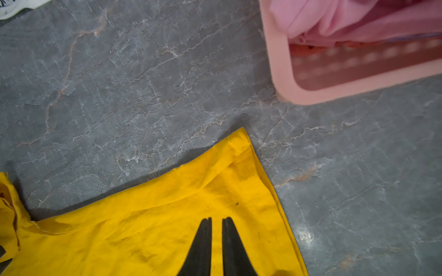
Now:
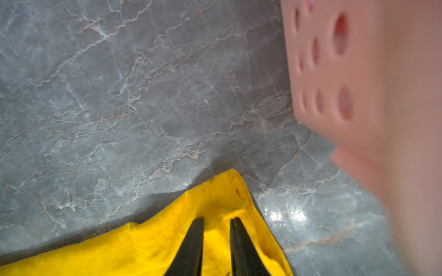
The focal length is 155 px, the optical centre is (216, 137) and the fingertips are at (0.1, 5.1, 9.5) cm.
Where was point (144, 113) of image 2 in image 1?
[192, 98]
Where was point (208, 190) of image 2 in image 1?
[227, 143]
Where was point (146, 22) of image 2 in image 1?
[199, 49]
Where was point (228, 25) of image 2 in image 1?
[242, 52]
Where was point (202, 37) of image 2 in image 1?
[229, 57]
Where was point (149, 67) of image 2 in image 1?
[198, 72]
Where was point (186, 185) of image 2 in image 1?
[213, 142]
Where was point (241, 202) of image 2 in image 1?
[247, 150]
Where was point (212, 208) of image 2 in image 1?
[229, 153]
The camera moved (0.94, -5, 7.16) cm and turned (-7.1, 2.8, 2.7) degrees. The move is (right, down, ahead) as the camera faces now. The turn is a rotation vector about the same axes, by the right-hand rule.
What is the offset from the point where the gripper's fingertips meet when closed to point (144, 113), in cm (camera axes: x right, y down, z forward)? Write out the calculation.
In image 1: (192, 98)
Lens distortion: small
Corrected for the turn = (192, 98) rotated by (7.1, -2.8, -2.7) degrees = (181, 78)
Shift in x = 181 - 144 = 37 px
Pixels from centre = 181 - 216 = -35 px
Depth = (focal length * move right - pixels from centre * move ahead) / shift = (155 * 0.94 - (-35) * 7.16) / 37 = (145.7 - (-250.6)) / 37 = 396.3 / 37 = 10.7 cm
Right of the camera ~ -5.0 cm
Down from the camera ~ -1.5 cm
Offset = (right, down, depth) - fingertips = (-5.0, -1.5, 10.7) - (0.1, 5.1, 9.5) = (-5.1, -6.6, 1.2) cm
If I closed now, would that point be between the fingertips? no
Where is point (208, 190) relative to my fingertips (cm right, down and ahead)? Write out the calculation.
In image 1: (227, 143)
Lens distortion: small
Corrected for the turn = (227, 143) rotated by (7.1, -2.8, -2.7) degrees = (219, 123)
Shift in y = 123 - 190 = -67 px
Pixels from centre = 123 - 137 = -14 px
Depth = (focal length * move down - pixels from centre * move ahead) / shift = (155 * (-5) - (-14) * 7.16) / (-67) = (-775 - (-100.24)) / (-67) = -674.76 / (-67) = 10.1 cm
Right of the camera ~ -0.5 cm
Down from the camera ~ 3.2 cm
Offset = (right, down, depth) - fingertips = (-0.5, 3.2, 10.1) - (0.1, 5.1, 9.5) = (-0.6, -1.9, 0.6) cm
If I closed now, would that point be between the fingertips? maybe
